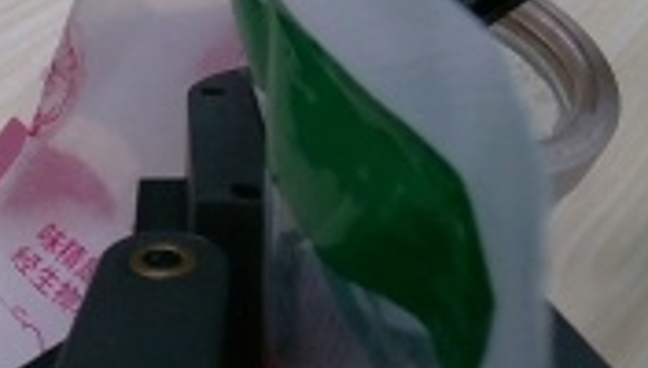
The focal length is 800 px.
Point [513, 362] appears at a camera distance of 57 millimeters.
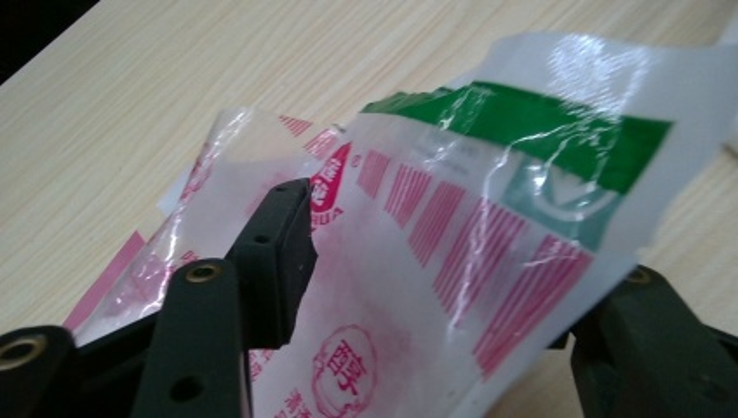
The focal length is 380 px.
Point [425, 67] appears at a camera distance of 175 millimeters.
